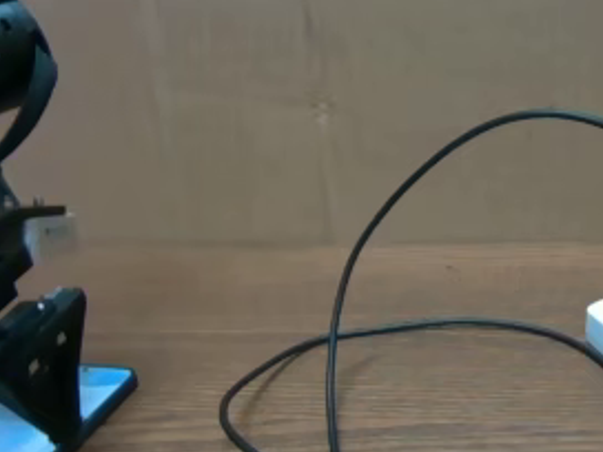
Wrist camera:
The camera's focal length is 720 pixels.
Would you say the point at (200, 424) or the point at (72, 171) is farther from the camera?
The point at (72, 171)
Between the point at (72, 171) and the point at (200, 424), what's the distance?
0.360 m
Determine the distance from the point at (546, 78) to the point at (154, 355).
0.360 m
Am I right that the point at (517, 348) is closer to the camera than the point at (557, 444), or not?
No
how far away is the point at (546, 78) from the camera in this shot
0.552 m
